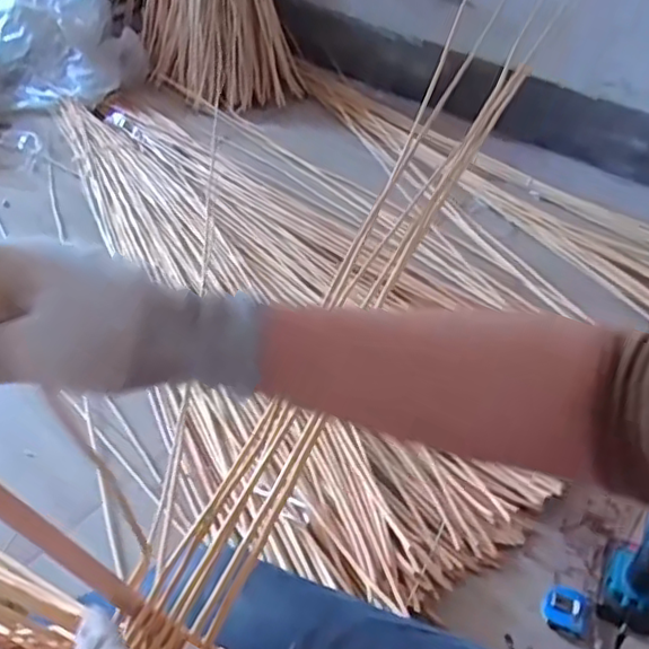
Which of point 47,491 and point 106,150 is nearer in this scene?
point 47,491

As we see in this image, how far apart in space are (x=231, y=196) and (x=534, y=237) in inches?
24.76

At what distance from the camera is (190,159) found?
1.496m

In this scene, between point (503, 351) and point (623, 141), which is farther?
point (623, 141)

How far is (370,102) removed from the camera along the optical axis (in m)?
1.640

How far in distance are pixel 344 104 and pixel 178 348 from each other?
1452 millimetres

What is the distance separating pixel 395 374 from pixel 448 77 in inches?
54.85

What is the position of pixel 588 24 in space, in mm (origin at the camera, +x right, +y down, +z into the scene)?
(518, -590, 1304)

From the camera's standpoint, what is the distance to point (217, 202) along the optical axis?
1.384 m

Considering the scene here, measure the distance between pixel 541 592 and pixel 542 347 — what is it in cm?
68.9

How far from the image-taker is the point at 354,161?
1.543 meters

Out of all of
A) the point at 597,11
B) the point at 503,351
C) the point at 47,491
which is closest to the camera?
the point at 503,351

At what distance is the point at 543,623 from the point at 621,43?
1.078 meters

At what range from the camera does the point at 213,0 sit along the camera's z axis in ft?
5.002

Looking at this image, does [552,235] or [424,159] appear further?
[424,159]

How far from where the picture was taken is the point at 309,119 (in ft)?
5.431

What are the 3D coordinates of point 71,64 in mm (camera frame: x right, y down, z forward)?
(-621, -639, 1634)

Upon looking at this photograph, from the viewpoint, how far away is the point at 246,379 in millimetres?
329

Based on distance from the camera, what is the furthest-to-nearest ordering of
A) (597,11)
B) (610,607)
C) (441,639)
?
(597,11) > (610,607) > (441,639)

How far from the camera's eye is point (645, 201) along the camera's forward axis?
1.503 metres

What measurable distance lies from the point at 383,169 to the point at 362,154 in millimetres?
86

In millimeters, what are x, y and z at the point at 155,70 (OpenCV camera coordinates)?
(-434, -653, 1708)

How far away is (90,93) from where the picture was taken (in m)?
1.621
